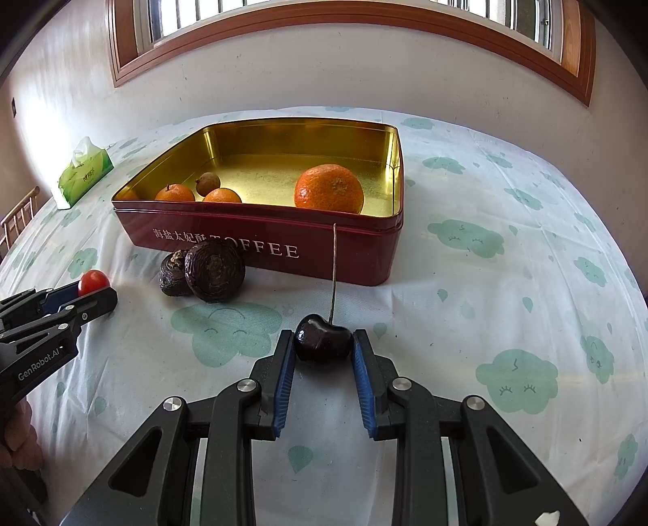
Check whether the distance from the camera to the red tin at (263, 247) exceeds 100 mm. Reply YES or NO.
YES
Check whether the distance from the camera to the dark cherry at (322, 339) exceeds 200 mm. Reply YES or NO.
NO
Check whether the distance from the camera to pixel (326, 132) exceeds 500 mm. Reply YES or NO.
NO
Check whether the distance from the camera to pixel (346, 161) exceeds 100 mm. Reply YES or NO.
YES
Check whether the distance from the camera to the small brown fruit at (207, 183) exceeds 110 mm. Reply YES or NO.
YES
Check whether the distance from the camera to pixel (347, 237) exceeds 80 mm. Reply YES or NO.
YES
